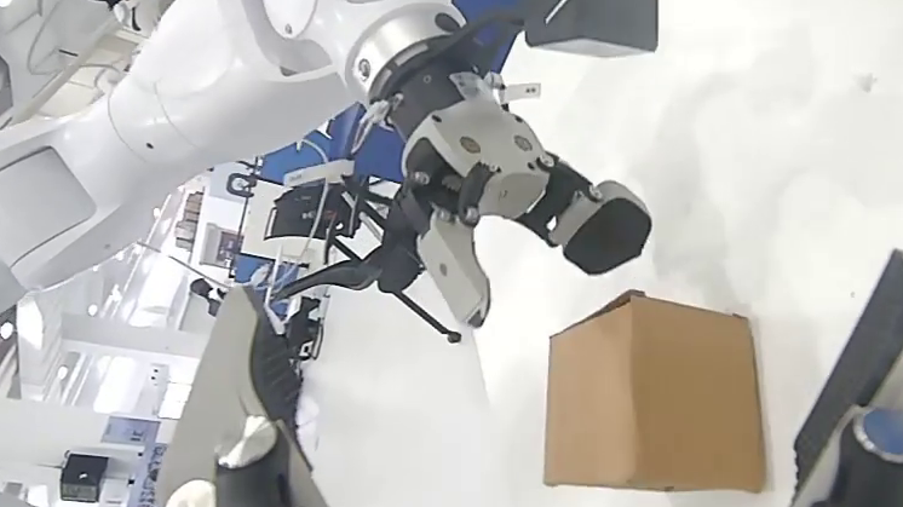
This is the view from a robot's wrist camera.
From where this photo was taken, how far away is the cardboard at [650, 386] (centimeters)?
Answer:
Approximately 26.9 cm
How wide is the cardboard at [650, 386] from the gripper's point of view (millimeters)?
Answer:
Approximately 107 mm
